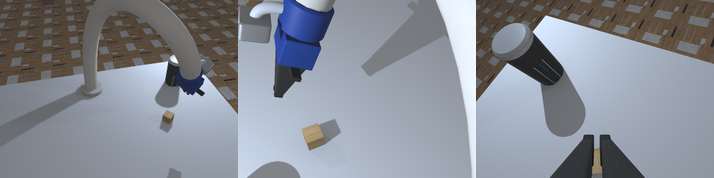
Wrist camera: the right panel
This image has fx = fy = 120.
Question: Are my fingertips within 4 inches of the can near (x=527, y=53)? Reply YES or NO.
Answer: NO

